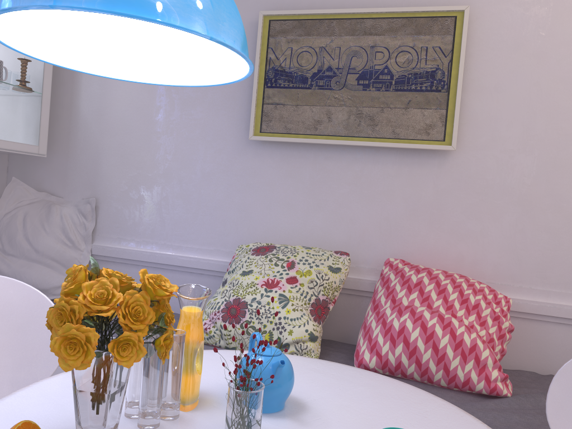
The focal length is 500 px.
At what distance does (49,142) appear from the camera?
2.86 meters

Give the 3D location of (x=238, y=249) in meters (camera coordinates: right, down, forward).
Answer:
(-0.23, 0.17, 2.37)

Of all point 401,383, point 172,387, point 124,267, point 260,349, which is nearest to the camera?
point 172,387

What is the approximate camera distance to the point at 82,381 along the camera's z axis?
0.89 metres

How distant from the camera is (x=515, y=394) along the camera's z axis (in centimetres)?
181

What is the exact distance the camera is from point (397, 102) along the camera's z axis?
2.24 m

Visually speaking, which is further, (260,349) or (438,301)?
(438,301)

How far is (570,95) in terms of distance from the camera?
6.90ft

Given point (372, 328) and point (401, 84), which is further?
point (401, 84)

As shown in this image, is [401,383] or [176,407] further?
[401,383]

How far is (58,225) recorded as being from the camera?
272 centimetres

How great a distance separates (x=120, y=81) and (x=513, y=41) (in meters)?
1.98

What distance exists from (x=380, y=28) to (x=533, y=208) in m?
1.05

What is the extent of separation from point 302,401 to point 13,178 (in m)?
2.26

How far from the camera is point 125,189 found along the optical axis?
272 centimetres

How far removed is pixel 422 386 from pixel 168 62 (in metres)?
1.40

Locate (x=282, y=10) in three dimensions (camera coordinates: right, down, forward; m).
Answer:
(-0.02, -1.01, 2.46)

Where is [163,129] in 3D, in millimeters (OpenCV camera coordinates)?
(-656, -456, 2652)

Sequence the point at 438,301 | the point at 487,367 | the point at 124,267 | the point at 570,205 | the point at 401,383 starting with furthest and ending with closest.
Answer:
the point at 124,267, the point at 570,205, the point at 438,301, the point at 487,367, the point at 401,383

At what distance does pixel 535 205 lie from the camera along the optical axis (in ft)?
7.03

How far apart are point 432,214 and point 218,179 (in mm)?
1074

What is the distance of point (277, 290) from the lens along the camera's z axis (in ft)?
6.68

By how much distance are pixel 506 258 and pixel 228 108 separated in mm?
1511
